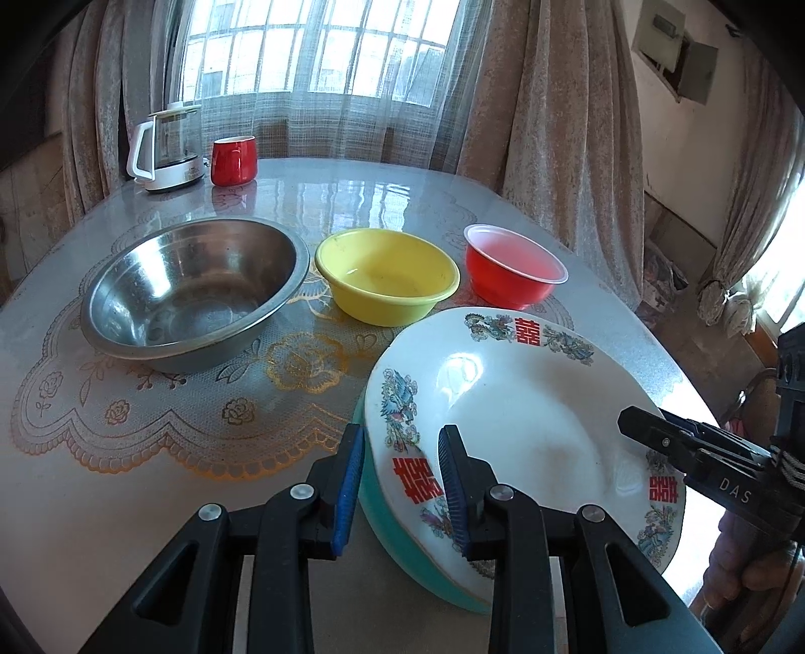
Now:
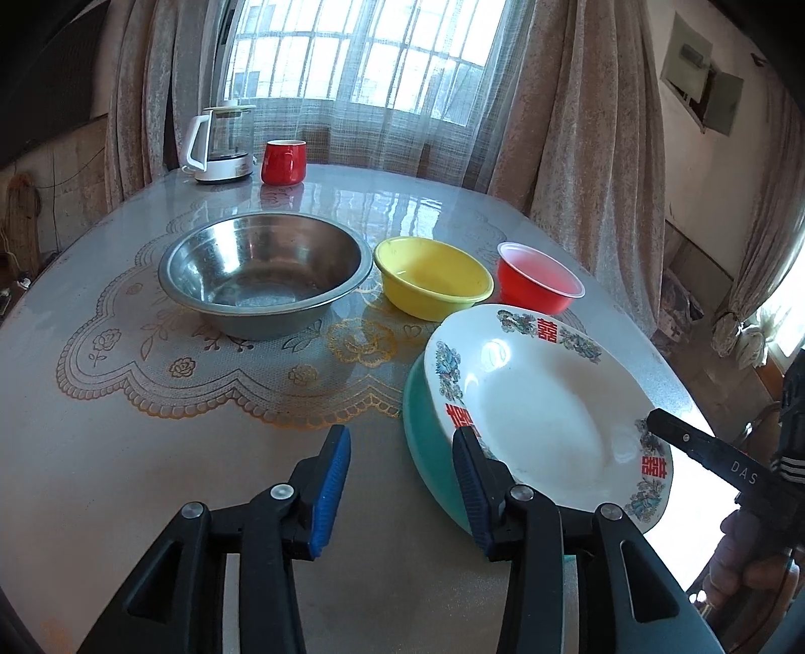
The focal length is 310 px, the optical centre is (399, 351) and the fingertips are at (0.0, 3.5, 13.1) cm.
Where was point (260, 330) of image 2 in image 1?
[184, 365]
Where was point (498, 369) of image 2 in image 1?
[470, 388]
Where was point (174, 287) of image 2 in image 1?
[95, 331]
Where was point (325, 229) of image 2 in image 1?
[257, 232]
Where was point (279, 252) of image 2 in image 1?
[212, 263]
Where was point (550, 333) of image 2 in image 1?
[531, 334]
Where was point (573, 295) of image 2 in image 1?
[556, 281]
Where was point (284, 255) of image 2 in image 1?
[217, 266]
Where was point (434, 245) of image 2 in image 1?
[389, 235]
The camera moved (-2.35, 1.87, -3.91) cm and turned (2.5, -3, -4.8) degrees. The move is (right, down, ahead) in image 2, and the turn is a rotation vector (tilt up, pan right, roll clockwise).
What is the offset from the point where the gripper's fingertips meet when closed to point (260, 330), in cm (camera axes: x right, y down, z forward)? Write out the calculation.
Match in image 1: (184, 365)
Lens distortion: too large to triangulate
Estimated depth ≈ 19.5 cm
Right of the camera ≈ -9.5 cm
Down from the camera ≈ -1.4 cm
Offset = (right, down, depth) - fingertips = (-9.5, -1.4, 19.5) - (0.0, 3.5, 13.1) = (-9.5, -4.9, 6.4) cm
Between the fingers? no
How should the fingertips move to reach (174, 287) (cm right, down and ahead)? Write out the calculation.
Match in image 1: (95, 331)
Lens distortion: too large to triangulate
Estimated depth ≈ 16.2 cm
Right of the camera ≈ -14.9 cm
Down from the camera ≈ -4.2 cm
Offset = (right, down, depth) - fingertips = (-14.9, -4.2, 16.2) - (0.0, 3.5, 13.1) = (-14.9, -7.7, 3.1) cm
Between the fingers? no
